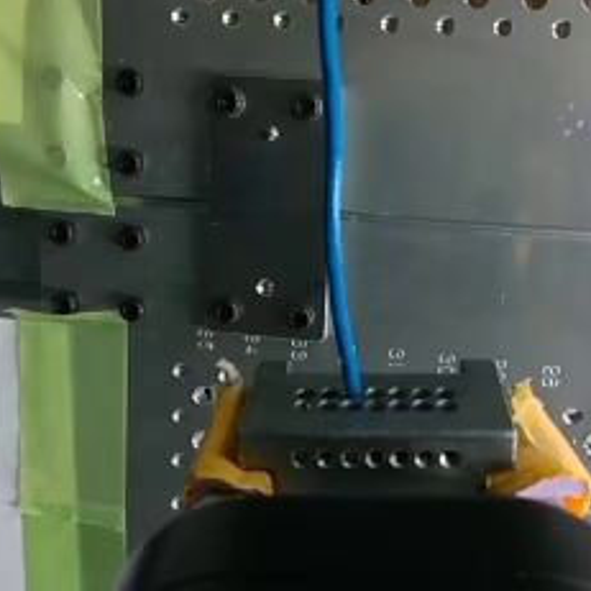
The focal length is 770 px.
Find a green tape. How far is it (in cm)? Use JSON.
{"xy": [72, 346], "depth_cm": 32.9}
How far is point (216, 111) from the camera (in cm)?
29.1
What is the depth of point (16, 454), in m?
0.345
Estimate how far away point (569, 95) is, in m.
0.273
